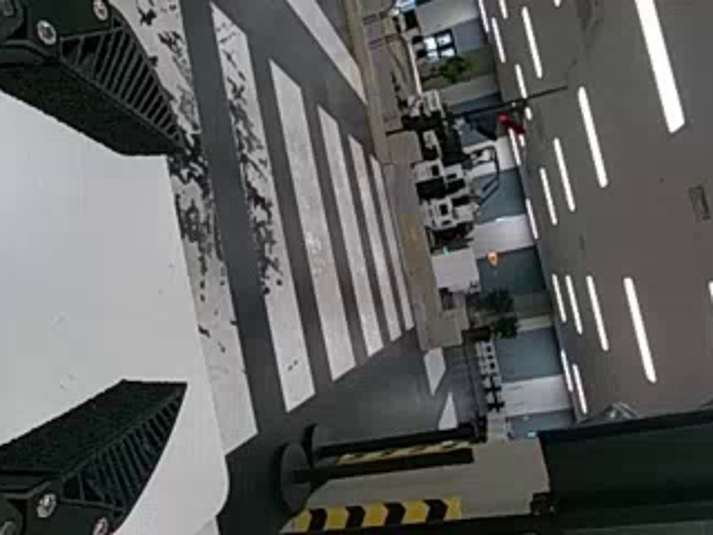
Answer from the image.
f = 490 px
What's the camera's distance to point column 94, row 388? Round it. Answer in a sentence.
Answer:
Its depth is about 0.5 m.
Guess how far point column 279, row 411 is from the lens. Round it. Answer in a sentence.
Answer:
It's about 2.4 m away.
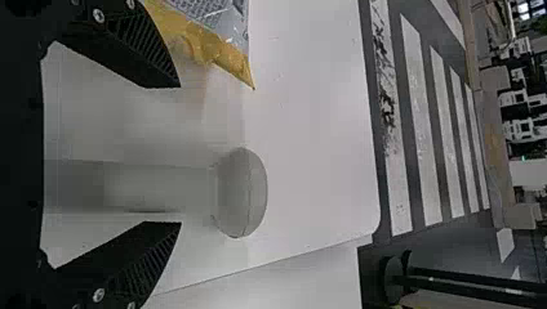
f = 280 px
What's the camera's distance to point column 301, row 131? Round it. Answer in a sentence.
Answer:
Its depth is about 0.4 m.
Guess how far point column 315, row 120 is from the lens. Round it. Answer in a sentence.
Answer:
It's about 0.4 m away.
